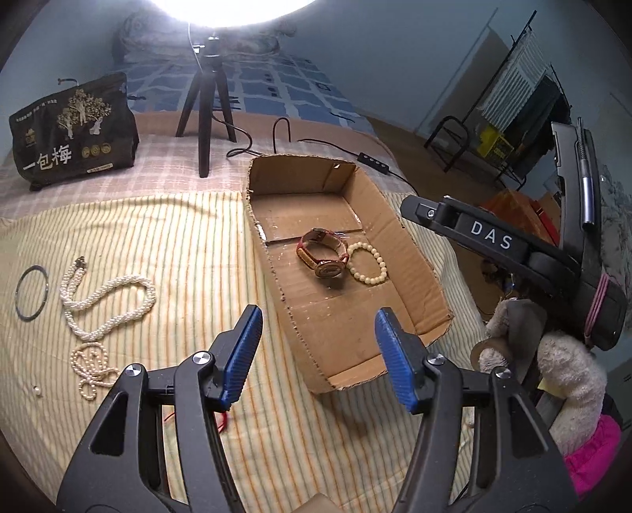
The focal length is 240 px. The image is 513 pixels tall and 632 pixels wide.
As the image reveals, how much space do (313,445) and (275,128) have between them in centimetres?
51.7

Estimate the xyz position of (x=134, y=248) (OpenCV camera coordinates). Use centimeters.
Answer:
(-20.0, -0.1, 21.5)

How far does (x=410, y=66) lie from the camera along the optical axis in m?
1.329

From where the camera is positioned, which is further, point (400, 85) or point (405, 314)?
point (400, 85)

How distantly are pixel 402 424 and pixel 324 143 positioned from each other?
1.621 ft

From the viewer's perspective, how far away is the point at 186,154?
32.6cm

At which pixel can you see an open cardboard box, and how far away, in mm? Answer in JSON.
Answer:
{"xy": [411, 268], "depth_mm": 283}

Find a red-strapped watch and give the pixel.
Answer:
(324, 255)

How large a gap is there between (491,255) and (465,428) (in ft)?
0.951

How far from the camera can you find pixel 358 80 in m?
1.413

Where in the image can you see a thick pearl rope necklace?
(107,300)

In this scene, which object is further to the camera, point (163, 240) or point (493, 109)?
point (493, 109)

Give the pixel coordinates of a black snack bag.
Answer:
[75,130]

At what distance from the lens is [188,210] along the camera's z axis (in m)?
0.266

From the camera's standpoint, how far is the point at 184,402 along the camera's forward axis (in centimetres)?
5.2

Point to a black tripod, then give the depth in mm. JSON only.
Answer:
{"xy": [207, 107], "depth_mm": 268}

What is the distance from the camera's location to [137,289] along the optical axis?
0.195 m

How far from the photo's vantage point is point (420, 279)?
0.273 meters

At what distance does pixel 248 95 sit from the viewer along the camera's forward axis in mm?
560

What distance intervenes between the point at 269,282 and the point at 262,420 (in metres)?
0.131

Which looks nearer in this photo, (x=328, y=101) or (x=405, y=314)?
(x=405, y=314)

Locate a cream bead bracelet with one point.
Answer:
(367, 263)

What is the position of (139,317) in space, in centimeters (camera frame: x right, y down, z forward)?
(-16.8, 6.5, 18.0)
